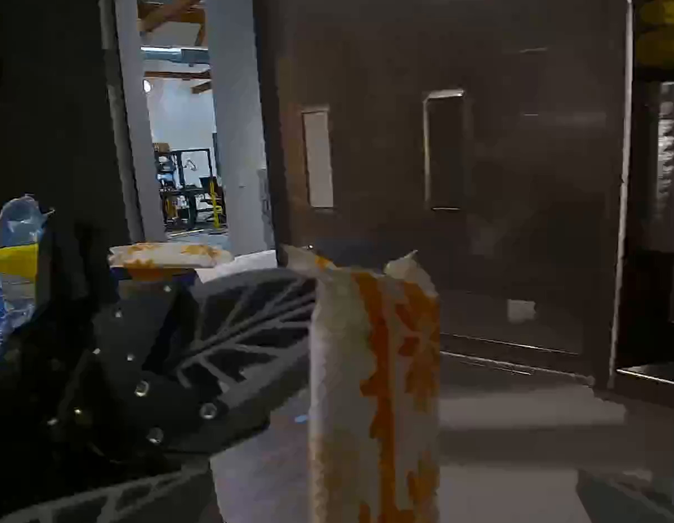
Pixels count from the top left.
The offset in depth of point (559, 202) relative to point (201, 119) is -4958 mm.
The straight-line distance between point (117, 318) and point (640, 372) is 310 mm.
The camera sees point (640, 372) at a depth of 324 mm.
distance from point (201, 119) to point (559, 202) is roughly 5326 mm
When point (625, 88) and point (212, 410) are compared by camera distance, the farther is point (625, 88).
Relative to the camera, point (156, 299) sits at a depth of 171 mm.
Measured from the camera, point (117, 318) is 173 mm away.
